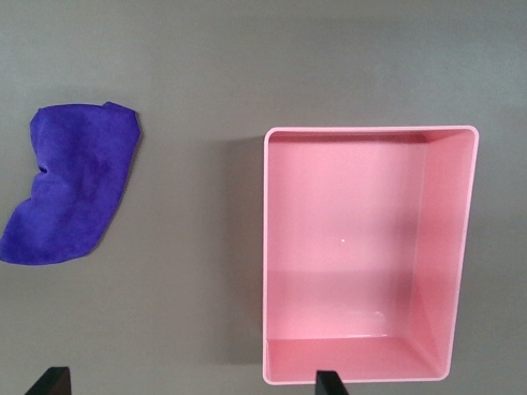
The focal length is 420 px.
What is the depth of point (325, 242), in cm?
58.7
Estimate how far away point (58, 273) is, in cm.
60.0
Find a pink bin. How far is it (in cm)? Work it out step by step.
Location: (368, 203)
Edges: (264, 254), (463, 254)
Size in the image = 463 - 264 = 199 px
Real size ~ 24.9 cm
Distance = focal length * real size / size in the image = 420 * 24.9 / 199 = 52.6 cm
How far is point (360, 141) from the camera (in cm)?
55.6
